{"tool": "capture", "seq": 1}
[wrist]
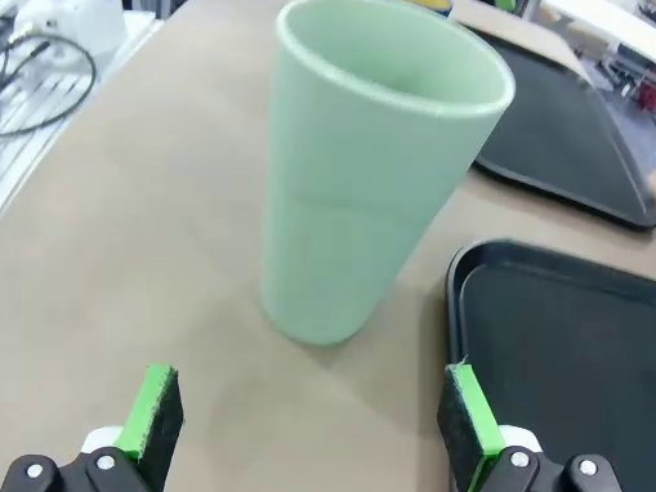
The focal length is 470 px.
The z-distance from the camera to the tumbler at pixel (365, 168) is 5.8 in.
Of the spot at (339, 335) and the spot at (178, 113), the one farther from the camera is the spot at (178, 113).
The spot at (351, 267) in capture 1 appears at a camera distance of 7.7 in.
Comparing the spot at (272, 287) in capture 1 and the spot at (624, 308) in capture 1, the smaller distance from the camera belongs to the spot at (272, 287) in capture 1.
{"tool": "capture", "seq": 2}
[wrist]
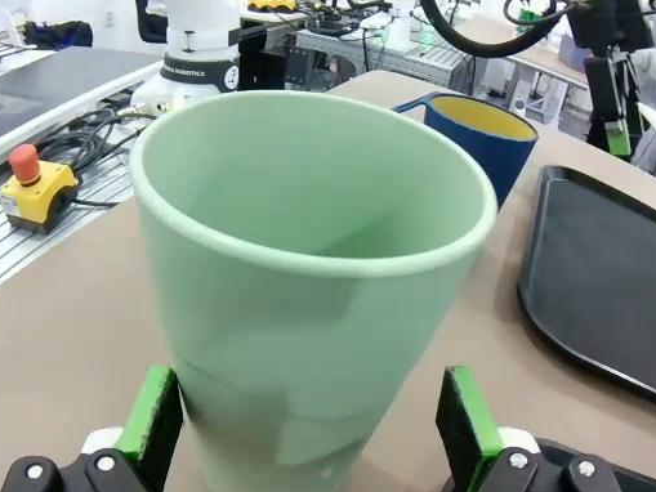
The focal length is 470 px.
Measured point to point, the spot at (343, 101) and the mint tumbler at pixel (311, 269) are 3.3 in apart.
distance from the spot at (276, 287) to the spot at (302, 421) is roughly 1.9 in
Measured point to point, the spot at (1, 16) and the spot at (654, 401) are 53.6 in apart.
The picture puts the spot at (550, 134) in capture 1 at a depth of 18.4 in.
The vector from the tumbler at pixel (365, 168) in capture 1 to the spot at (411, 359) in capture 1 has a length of 5.9 in.
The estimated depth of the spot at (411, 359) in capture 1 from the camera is 10.4 in.
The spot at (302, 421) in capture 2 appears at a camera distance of 4.3 in.
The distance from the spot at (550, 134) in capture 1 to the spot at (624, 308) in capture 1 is 8.9 in.
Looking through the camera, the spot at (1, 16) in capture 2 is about 33.1 in away.
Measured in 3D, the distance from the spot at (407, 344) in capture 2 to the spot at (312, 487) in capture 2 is 3.2 in.
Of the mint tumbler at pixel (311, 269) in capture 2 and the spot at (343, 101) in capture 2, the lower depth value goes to the mint tumbler at pixel (311, 269) in capture 2.
